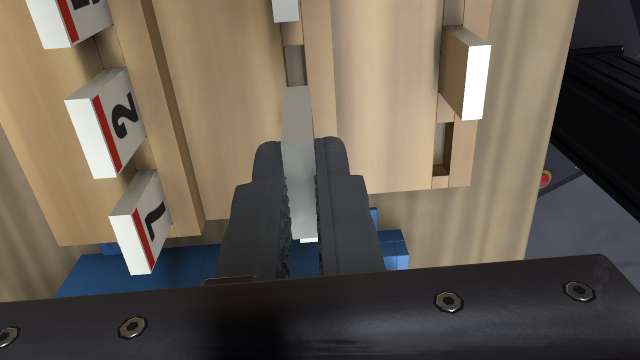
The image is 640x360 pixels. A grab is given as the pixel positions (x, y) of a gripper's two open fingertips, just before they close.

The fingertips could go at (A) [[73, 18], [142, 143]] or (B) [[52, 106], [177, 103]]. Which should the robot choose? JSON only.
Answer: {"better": "B", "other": "blocked"}

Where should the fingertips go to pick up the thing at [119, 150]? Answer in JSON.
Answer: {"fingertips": [[66, 117], [169, 111]]}

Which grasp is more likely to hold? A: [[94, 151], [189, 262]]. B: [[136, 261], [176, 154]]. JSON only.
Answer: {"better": "B", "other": "blocked"}

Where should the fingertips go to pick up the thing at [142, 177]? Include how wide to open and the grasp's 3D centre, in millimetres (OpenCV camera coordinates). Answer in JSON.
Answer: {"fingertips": [[86, 167], [203, 247]], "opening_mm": 74, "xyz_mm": [-92, 16, 238]}

